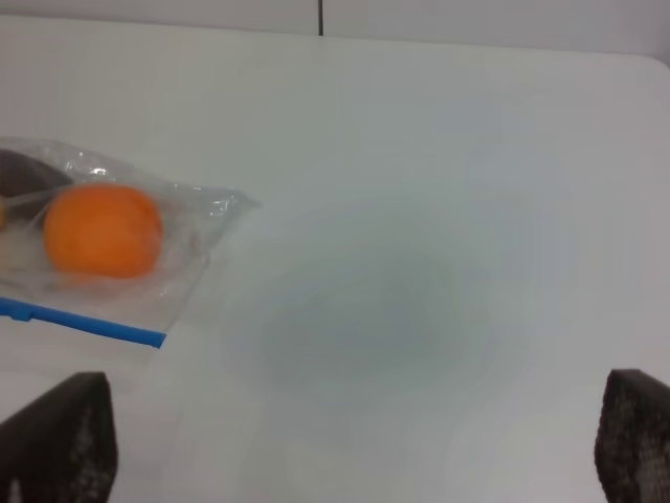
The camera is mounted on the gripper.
How far off are the gripper fingertips from the orange?
35.7 cm

Side of the blue strip with respect to the end effector: left or right?
Left

How far to go forward till I'm level with the blue strip?
21.1 cm

